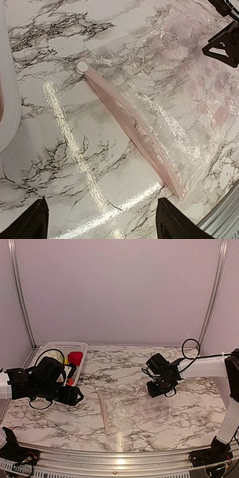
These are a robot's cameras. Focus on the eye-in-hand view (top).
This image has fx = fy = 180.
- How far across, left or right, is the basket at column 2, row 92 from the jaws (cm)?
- I'd say 7.5 centimeters to the left.
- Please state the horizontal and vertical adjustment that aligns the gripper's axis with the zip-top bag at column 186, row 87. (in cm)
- Shift it 15.6 centimeters to the right and 1.3 centimeters up.
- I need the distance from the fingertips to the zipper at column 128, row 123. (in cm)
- I estimate 16.9 centimeters.
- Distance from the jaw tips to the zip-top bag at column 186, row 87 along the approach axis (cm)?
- Approx. 22.9 centimeters.
